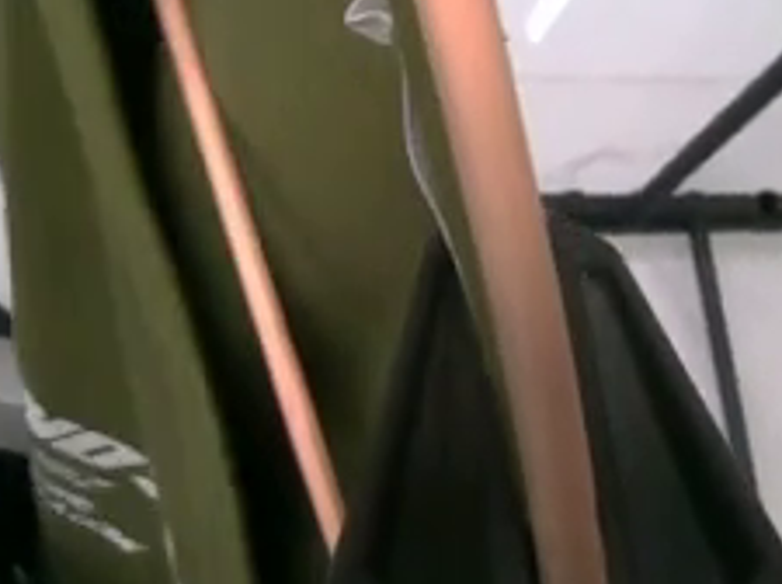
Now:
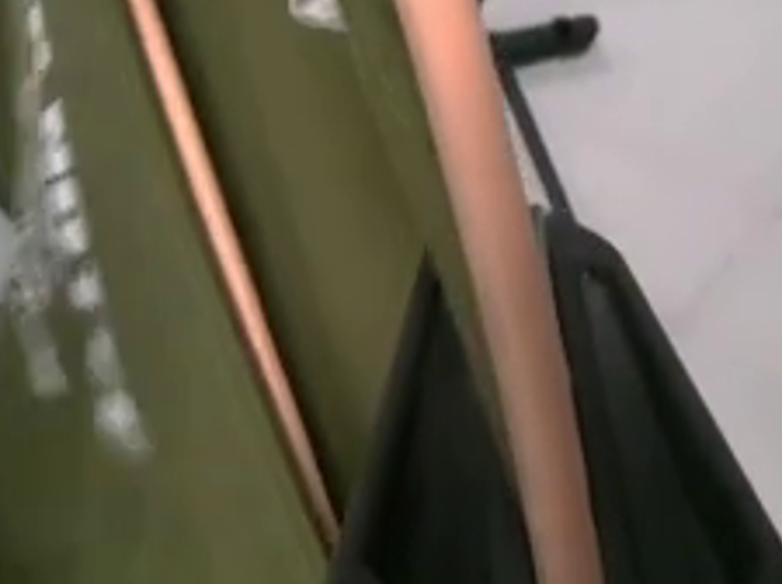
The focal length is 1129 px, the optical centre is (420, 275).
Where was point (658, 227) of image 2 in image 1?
out of view
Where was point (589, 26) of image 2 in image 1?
out of view
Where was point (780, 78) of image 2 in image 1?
out of view
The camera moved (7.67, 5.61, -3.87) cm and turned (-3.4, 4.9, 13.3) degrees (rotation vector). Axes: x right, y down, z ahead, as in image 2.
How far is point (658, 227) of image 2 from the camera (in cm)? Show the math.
Same point in image 1: out of view, so can't triangulate
Depth by eye ≈ 126.9 cm
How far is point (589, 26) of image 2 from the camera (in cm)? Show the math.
Same point in image 1: out of view, so can't triangulate
Depth by eye ≈ 129.4 cm
